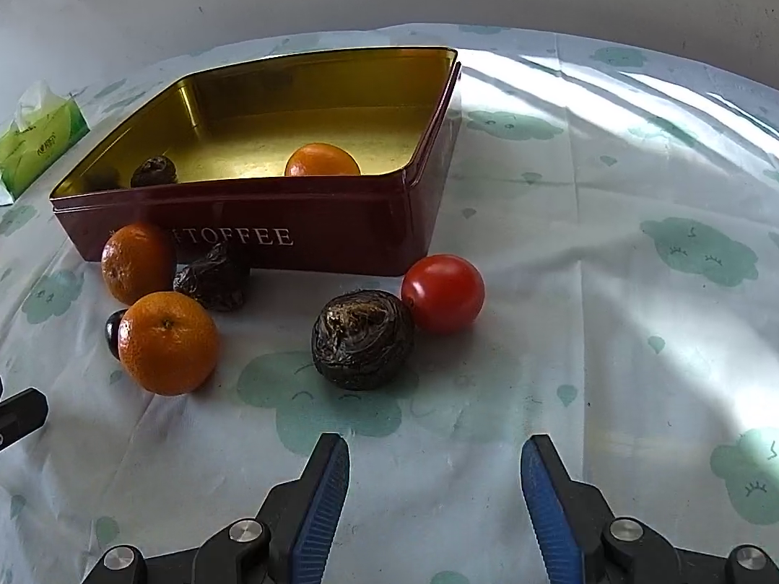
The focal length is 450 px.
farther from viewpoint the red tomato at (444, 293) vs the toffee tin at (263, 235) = the toffee tin
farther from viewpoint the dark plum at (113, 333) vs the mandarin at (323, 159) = the mandarin
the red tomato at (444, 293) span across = 2.9 centimetres
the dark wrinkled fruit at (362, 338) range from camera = 14.7 centimetres
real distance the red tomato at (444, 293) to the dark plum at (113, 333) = 14.2 centimetres
